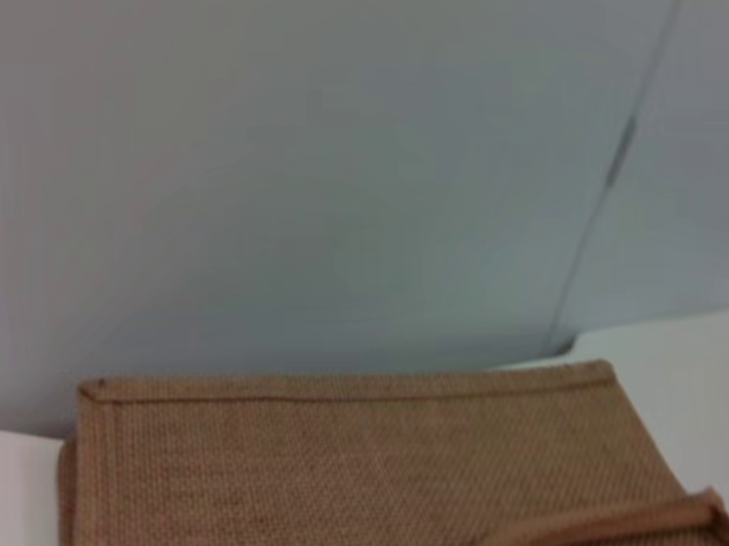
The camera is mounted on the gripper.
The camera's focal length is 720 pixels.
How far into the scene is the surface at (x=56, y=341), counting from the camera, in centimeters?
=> about 29.8 cm
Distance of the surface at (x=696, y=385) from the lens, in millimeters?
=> about 464 mm
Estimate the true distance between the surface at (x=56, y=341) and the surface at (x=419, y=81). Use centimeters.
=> about 19.7 cm
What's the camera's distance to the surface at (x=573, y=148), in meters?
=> about 0.412 m
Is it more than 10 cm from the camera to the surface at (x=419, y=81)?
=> yes
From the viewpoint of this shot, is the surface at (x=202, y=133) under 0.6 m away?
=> yes
